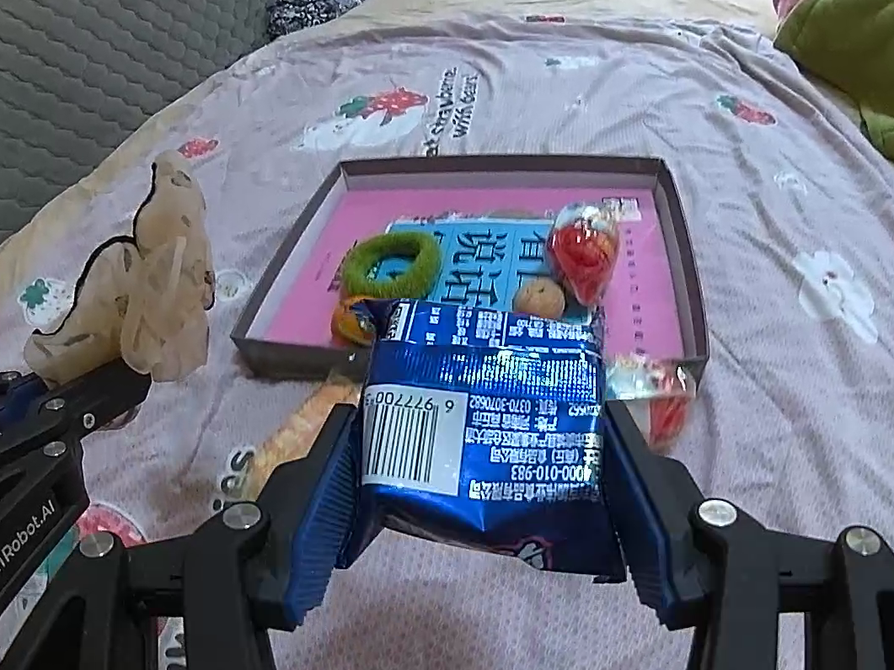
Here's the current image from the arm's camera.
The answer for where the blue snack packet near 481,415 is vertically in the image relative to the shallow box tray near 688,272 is down.
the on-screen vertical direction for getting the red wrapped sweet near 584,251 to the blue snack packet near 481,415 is down
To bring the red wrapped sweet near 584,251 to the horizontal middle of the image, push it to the left.
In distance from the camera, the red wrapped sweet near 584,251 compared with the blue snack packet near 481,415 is farther.
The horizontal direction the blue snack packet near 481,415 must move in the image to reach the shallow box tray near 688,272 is right.
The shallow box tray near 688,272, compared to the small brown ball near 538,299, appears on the right side in the image.
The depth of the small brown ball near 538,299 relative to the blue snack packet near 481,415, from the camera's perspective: farther.
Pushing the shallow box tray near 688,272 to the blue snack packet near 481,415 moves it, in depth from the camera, closer
